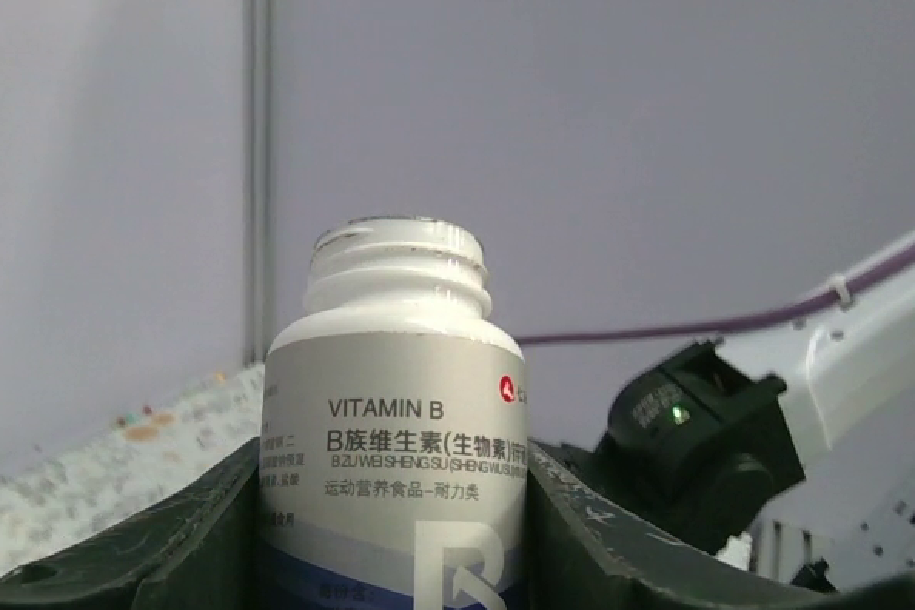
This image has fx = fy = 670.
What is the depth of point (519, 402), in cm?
11.9
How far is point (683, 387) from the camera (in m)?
0.320
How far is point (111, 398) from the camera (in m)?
0.830
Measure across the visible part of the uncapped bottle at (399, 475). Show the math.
Actual size ≈ 4.5 cm
Endpoints: (259, 475), (526, 475)
Apparent size = 526 − 259 = 267 px
